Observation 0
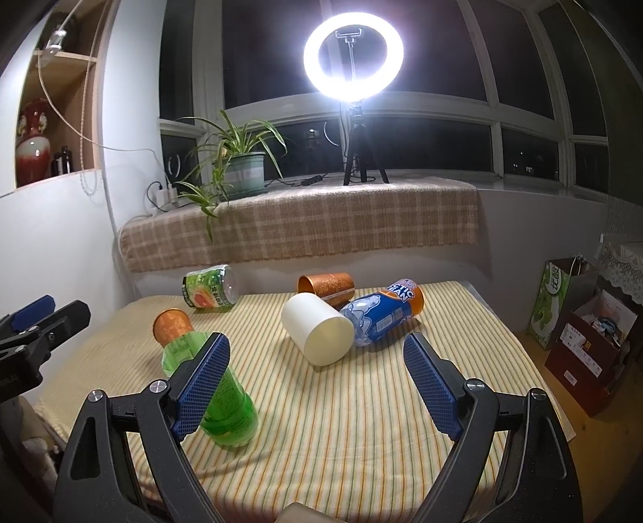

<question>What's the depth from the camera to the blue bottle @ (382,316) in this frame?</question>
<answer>0.32 m</answer>
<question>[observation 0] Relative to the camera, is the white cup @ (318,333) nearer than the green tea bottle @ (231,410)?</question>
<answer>no</answer>
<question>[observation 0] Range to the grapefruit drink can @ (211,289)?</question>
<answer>0.43 m</answer>
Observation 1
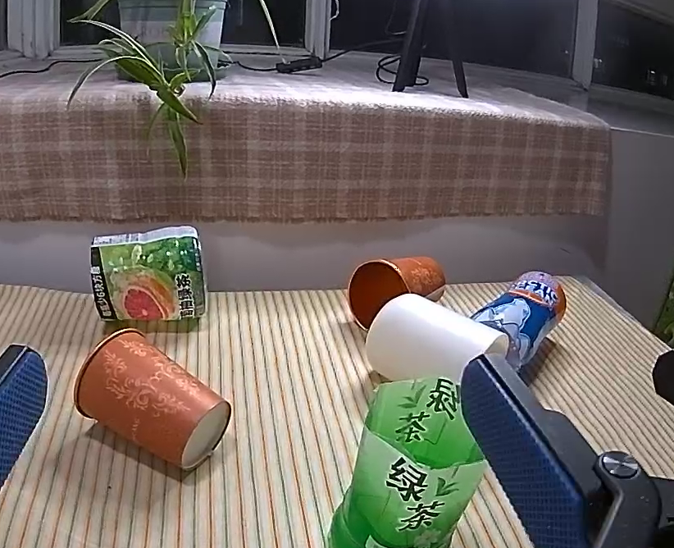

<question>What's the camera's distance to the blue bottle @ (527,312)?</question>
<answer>0.41 m</answer>
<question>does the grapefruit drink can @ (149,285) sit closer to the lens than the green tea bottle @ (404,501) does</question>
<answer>no</answer>
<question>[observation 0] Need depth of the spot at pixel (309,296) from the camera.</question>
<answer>0.35 m</answer>
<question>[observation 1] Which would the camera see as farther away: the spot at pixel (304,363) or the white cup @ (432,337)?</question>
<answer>the spot at pixel (304,363)</answer>
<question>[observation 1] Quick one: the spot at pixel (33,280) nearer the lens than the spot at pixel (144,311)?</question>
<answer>no</answer>
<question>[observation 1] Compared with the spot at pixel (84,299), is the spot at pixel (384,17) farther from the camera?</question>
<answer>yes</answer>
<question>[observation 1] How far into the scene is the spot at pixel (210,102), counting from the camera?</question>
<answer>0.46 m</answer>
